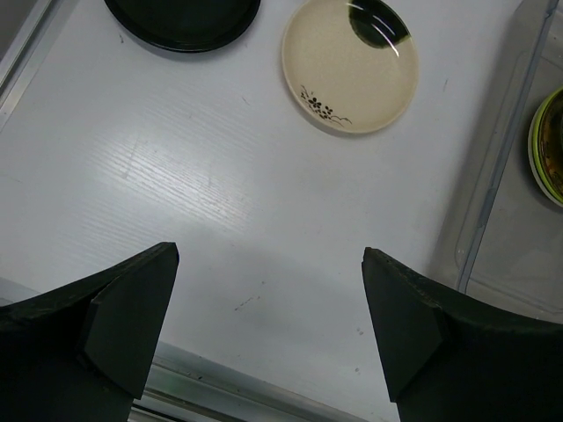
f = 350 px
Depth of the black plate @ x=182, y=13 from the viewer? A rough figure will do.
around 33 centimeters
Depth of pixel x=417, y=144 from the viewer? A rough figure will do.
around 38 centimeters
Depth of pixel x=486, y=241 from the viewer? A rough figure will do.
around 40 centimeters
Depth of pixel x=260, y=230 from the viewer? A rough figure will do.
around 34 centimeters
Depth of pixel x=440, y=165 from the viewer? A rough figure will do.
around 39 centimeters
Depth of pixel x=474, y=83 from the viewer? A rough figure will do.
around 40 centimeters
